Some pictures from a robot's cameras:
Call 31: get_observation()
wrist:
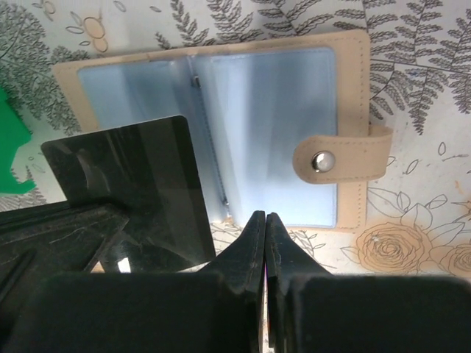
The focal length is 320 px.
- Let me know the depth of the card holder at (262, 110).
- 147 mm
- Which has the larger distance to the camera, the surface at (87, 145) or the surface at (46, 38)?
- The surface at (46, 38)
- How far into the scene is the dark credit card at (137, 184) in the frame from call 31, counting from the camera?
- 146 mm
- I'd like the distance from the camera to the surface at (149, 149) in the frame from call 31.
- 140 mm
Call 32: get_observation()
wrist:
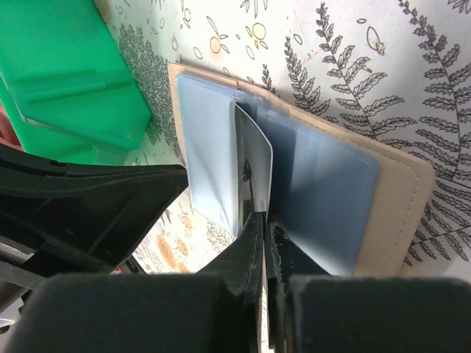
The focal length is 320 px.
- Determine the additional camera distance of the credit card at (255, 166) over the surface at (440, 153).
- 61 mm
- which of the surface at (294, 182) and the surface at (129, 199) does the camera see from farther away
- The surface at (129, 199)
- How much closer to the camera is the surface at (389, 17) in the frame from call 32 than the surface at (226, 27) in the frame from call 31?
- 50 mm
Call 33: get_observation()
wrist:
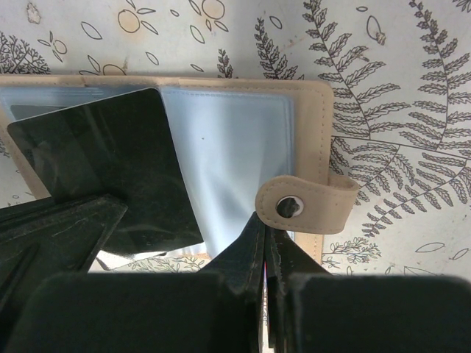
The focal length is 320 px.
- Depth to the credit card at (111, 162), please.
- 144 mm
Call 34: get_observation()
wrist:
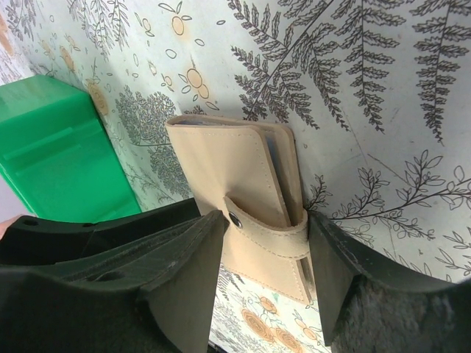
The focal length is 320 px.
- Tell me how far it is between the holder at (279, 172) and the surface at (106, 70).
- 154 mm
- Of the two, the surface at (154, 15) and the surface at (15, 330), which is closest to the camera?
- The surface at (15, 330)
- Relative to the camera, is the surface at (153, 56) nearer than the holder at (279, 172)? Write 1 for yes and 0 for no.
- 0
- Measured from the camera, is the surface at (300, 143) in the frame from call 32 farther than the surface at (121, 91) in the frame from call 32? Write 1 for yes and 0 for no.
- 0
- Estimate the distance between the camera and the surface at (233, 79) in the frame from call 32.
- 158 mm
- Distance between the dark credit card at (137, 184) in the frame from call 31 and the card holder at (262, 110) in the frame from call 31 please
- 65 mm
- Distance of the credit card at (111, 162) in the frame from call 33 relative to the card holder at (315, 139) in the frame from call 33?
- 88 mm
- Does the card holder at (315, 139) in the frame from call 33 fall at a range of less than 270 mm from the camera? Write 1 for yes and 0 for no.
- 1
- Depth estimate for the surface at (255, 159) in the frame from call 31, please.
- 163 mm
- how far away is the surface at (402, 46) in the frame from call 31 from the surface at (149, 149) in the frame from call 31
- 112 mm
